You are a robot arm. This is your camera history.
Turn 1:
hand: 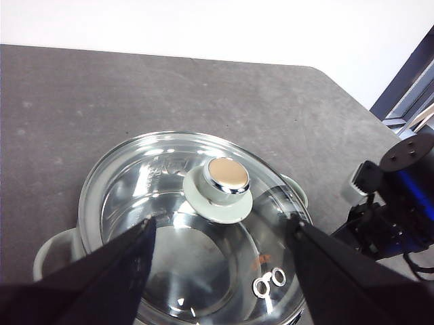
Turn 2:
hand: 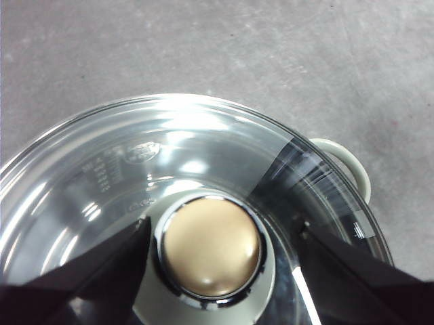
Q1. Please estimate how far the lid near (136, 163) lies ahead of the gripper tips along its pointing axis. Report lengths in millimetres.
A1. 93mm.

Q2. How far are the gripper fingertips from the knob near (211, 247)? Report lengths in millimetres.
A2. 15mm.

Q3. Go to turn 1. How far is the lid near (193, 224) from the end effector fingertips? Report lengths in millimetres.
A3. 290mm.

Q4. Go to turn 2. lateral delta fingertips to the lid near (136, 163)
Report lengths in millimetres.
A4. Left by 62mm.

